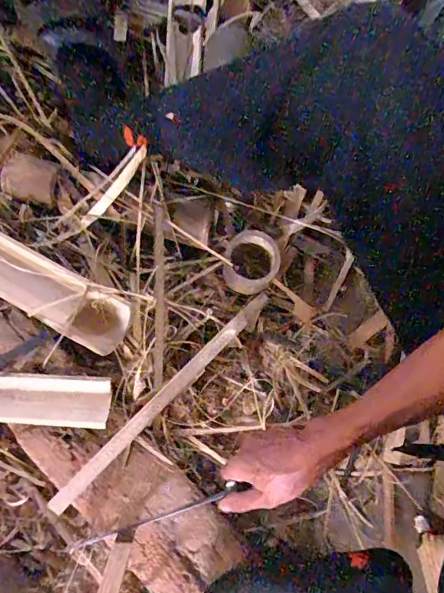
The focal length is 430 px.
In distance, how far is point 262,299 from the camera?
23.85 inches

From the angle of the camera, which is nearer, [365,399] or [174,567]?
[174,567]

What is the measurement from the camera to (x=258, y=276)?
606 mm

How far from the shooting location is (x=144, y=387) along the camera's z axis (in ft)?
1.806

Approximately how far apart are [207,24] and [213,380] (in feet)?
1.776

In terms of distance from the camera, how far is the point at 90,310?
1.798ft

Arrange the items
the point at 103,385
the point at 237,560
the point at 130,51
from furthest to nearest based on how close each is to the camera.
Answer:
the point at 130,51
the point at 103,385
the point at 237,560

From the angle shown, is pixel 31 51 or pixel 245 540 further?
pixel 31 51

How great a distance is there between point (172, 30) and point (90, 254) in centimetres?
37.5

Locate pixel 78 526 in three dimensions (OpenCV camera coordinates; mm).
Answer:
(-183, 293, 534)

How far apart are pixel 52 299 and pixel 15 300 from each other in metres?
0.048

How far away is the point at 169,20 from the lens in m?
0.698

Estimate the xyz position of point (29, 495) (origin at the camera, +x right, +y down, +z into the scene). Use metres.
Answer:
(-0.247, 0.258, 0.546)

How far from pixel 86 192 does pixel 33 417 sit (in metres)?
0.311

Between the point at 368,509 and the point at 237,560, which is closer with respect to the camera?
the point at 237,560

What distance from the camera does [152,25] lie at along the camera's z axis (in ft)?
2.290

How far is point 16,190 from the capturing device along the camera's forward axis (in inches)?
25.23

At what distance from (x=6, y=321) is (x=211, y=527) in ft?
1.215

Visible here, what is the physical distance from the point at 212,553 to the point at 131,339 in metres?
0.281

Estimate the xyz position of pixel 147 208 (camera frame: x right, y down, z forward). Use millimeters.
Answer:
(-100, -116, 604)

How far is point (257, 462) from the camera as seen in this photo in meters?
0.442

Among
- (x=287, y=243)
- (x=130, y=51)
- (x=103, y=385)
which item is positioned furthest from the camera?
(x=130, y=51)

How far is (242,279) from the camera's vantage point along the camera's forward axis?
1.999ft
